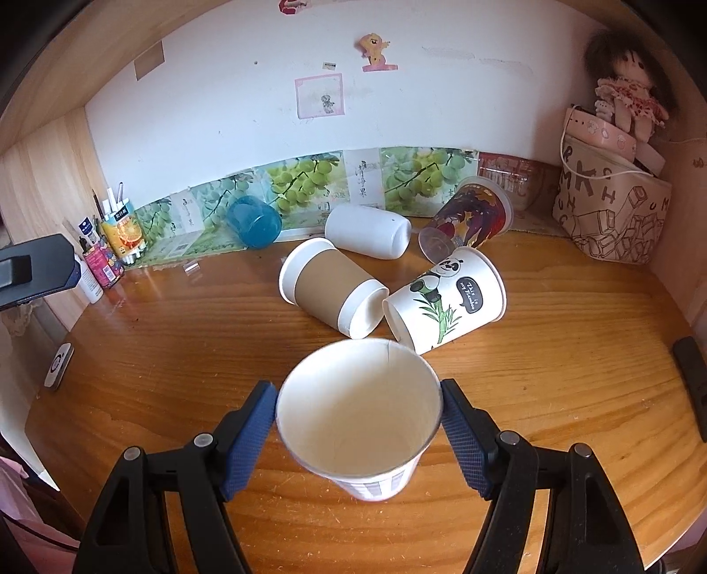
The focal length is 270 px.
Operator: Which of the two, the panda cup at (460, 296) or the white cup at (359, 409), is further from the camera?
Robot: The panda cup.
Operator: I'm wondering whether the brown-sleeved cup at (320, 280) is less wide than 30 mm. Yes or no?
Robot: No.
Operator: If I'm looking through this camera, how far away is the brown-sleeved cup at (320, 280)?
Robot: 221 mm.
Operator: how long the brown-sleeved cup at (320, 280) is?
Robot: 97 mm.
